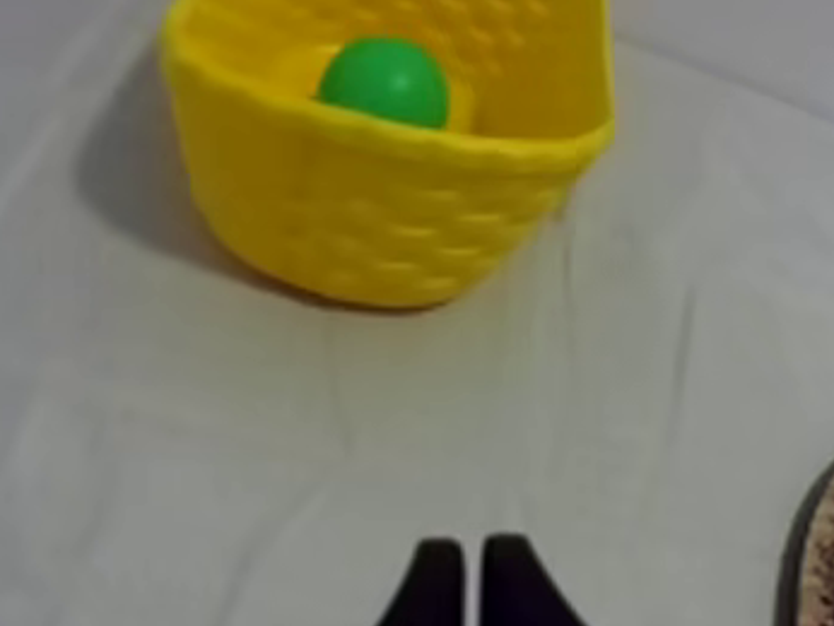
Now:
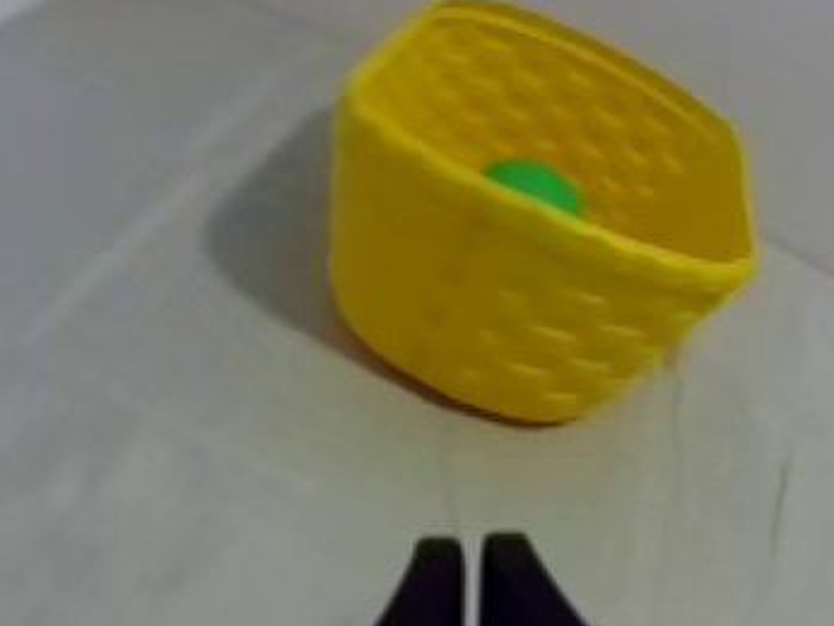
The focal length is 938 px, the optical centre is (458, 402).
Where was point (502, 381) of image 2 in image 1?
[375, 279]
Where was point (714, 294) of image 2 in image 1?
[573, 169]
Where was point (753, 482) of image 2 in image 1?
[653, 328]
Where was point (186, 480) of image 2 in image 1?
[86, 440]
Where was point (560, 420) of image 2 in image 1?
[441, 300]
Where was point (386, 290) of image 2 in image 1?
[245, 211]
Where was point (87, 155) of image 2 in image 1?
out of view
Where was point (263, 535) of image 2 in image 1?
[164, 481]
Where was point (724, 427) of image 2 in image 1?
[620, 272]
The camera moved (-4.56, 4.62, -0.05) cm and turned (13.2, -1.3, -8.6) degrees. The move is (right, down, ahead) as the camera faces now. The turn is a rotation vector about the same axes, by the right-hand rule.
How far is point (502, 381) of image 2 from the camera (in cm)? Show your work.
Same point in image 1: (375, 279)
Lens distortion: small
Corrected for the turn = (375, 279) rotated by (-13.2, 1.3, 8.6) degrees = (400, 486)
Shift in y = 486 − 381 = 105 px
Pixels from centre = 486 − 402 = 84 px
Depth = (focal length × move down − pixels from centre × move ahead) / shift = (938 × 4.62 − 84 × (-0.05)) / 105 = (4333.56 − (-4.2)) / 105 = 4337.76 / 105 = 41.3 cm
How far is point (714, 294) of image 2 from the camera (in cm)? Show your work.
Same point in image 1: (573, 169)
Lens distortion: too large to triangulate
Estimated depth ≈ 38.6 cm
